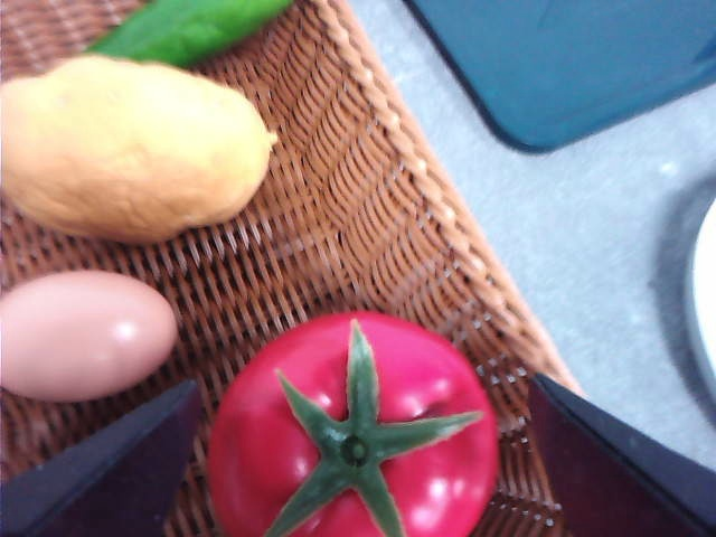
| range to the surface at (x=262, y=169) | 0.197 m |
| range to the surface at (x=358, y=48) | 0.195 m |
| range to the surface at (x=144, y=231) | 0.183 m |
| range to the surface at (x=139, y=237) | 0.187 m |
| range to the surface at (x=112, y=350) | 0.166 m |
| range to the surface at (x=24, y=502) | 0.074 m |
